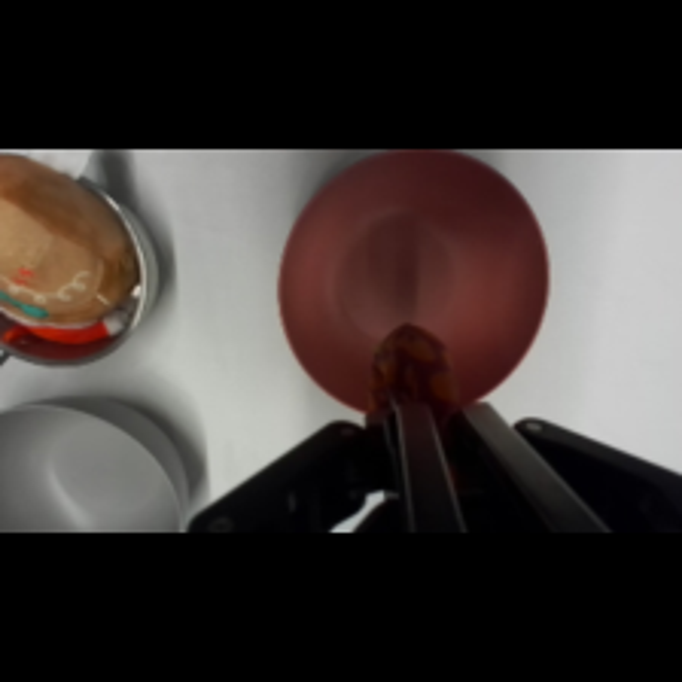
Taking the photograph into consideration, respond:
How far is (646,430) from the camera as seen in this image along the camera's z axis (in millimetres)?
330

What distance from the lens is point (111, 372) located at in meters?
0.306

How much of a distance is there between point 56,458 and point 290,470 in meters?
0.333

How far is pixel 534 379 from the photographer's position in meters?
0.316

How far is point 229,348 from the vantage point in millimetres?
303

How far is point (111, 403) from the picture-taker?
11.17 inches

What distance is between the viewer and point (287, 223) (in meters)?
0.282

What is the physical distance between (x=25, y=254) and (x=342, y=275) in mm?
193

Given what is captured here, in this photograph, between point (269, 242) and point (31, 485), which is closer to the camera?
point (269, 242)

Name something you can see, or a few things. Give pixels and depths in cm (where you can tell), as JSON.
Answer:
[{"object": "pink bowl", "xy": [415, 275], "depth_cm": 29.1}, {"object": "grey bowl", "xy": [83, 464], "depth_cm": 32.3}, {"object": "red ball", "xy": [409, 360]}, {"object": "small metal bowl", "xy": [150, 272], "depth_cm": 25.4}]

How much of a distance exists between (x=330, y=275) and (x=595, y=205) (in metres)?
0.211

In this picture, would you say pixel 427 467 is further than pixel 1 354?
No

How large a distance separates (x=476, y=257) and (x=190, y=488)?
1.031 ft

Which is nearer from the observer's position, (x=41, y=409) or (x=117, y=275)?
(x=117, y=275)

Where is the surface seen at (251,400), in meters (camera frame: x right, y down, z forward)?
(-0.078, 0.047, 0.315)

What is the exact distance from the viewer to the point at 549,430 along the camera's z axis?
0.105 meters

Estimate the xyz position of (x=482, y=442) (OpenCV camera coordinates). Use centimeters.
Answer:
(3.7, 2.6, 9.7)

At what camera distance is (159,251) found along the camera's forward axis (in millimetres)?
284
